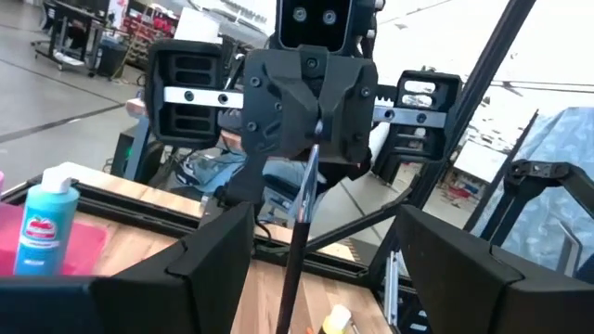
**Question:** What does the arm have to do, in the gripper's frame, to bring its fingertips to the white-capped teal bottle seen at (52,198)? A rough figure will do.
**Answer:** Left by 12 in, down by 4 in, forward by 9 in

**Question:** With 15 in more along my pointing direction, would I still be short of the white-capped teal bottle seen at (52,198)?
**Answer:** No

